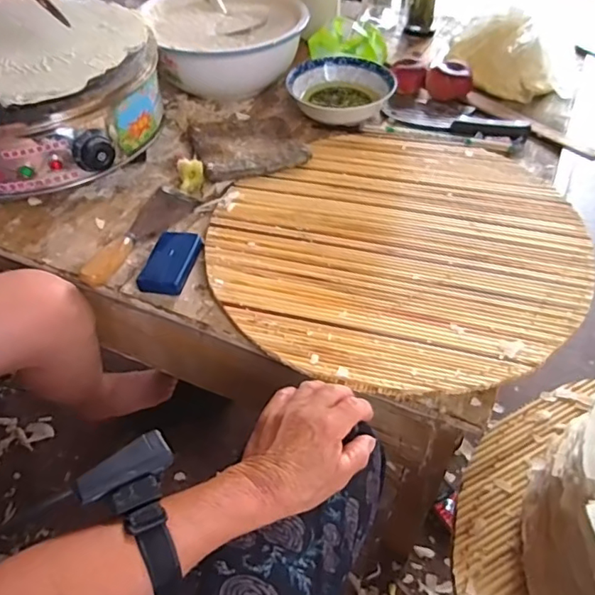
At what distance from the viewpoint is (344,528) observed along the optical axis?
1.522 ft

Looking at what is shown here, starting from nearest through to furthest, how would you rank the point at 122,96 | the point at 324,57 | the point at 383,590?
1. the point at 122,96
2. the point at 383,590
3. the point at 324,57

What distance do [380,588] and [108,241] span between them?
0.667m

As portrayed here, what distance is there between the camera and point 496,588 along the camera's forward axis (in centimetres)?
56.8

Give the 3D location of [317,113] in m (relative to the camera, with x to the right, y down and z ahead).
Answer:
(0.034, -0.305, 0.890)

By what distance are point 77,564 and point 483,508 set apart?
46.8 cm

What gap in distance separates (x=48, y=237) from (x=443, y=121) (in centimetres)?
61.7

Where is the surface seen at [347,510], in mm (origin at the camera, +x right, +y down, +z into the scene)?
(44, 189, 468)

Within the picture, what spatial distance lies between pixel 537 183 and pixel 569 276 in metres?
0.181

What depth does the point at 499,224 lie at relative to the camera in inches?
26.10

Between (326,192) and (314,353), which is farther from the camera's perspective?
(326,192)

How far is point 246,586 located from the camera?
0.419m

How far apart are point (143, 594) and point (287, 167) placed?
560 mm

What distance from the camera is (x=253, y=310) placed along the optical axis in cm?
58.1

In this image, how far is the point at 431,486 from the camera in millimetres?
665

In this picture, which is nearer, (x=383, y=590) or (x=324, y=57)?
(x=383, y=590)

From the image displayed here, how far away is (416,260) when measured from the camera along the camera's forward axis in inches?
24.57

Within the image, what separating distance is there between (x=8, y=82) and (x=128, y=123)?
0.486 feet

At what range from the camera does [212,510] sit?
0.392 metres

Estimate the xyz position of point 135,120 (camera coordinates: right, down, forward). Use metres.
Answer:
(-0.227, -0.248, 0.751)

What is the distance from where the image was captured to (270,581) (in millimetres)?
426

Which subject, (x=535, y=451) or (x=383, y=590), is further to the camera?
(x=383, y=590)

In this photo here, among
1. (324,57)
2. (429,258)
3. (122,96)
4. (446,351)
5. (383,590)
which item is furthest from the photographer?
(324,57)
